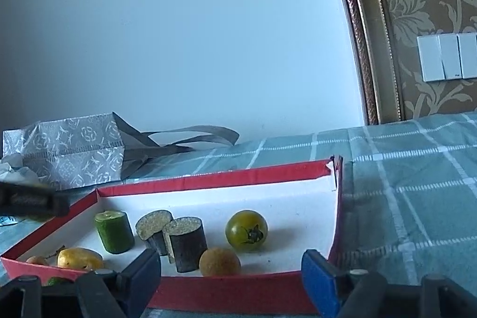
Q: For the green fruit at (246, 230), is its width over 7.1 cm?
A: Nope
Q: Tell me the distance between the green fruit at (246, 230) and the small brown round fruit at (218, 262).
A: Around 4.3 cm
